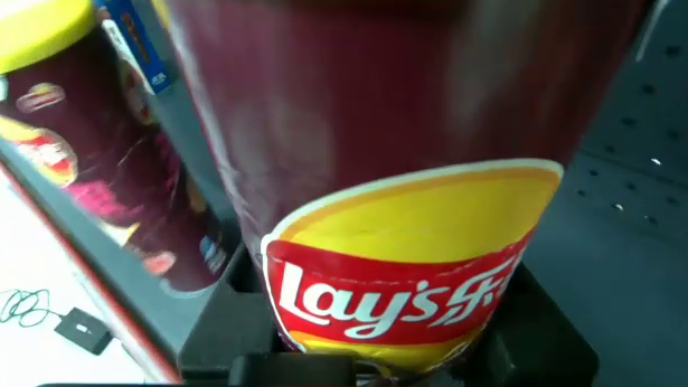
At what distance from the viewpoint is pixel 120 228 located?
22.7cm

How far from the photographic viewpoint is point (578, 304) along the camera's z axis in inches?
10.74

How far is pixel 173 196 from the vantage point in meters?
0.237

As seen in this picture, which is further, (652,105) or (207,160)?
(207,160)

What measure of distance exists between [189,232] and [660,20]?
1.018 ft

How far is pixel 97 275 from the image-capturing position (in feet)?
1.076

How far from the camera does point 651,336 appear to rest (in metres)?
0.254

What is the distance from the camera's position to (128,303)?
303 mm

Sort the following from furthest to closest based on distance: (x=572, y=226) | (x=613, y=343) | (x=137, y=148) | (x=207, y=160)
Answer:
(x=207, y=160)
(x=572, y=226)
(x=613, y=343)
(x=137, y=148)

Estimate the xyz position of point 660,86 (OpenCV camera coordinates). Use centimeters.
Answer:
(19.0, -6.4, 21.9)

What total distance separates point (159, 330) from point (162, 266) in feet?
0.193

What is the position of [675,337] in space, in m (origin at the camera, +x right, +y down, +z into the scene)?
(0.228, 0.099, 0.252)

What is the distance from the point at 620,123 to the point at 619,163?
0.036 m

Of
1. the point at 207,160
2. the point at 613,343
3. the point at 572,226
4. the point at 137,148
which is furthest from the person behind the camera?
the point at 207,160

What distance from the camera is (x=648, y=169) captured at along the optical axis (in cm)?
25.9

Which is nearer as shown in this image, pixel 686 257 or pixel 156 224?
pixel 156 224

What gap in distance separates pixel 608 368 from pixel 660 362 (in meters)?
0.035

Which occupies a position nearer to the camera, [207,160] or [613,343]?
[613,343]

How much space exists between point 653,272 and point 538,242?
0.082 m

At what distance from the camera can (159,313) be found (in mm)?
293

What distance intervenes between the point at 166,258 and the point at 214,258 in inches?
1.52

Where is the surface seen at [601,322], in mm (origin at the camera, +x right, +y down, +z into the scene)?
(186, 93, 263)

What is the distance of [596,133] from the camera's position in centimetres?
26.1
